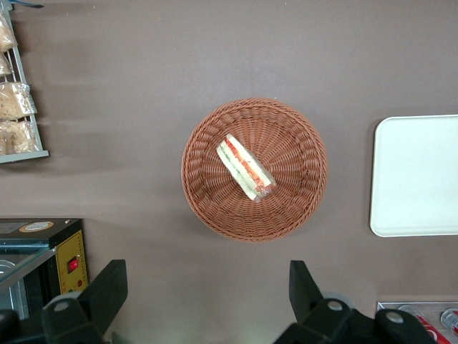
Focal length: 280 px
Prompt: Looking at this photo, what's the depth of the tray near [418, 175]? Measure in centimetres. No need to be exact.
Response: That's 60cm.

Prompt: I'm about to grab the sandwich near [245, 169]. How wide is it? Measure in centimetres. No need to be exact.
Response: I'd estimate 5cm.

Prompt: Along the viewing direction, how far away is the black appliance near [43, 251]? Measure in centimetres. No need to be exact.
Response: Roughly 52cm.

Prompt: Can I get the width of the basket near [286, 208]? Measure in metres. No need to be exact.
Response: Something like 0.29m.

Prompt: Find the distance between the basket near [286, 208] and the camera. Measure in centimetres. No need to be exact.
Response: Depth: 61cm.

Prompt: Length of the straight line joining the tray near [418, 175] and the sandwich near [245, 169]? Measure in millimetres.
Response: The distance is about 395mm.

